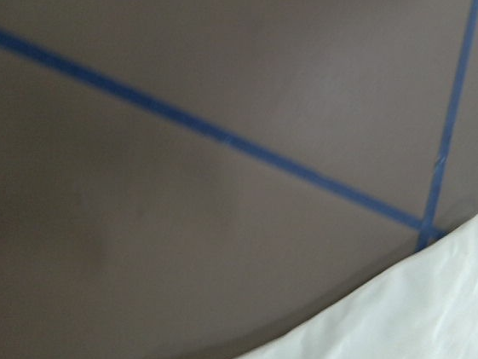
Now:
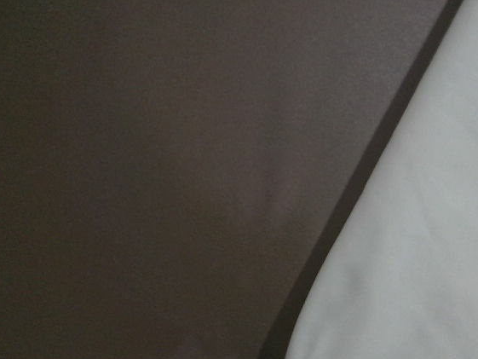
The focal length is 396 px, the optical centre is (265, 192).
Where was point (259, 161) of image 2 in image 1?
out of view
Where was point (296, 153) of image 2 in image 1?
out of view
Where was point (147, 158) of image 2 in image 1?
out of view
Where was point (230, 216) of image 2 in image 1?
out of view
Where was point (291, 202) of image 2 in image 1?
out of view
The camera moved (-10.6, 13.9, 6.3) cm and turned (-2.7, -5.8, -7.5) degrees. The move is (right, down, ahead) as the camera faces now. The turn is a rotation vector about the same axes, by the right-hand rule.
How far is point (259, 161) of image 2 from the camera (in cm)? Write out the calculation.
Same point in image 1: out of view, so can't triangulate
Depth ≈ 15.8 cm
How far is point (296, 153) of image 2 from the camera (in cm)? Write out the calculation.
Same point in image 1: out of view, so can't triangulate
Depth ≈ 16.2 cm
